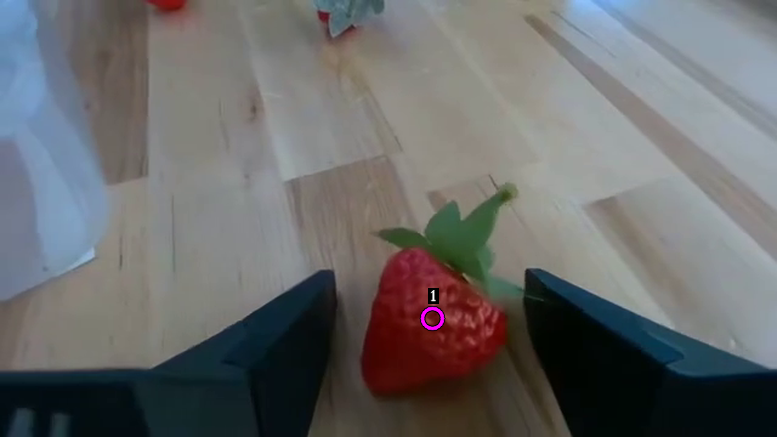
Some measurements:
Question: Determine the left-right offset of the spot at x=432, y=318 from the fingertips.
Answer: Left: 0.3 cm

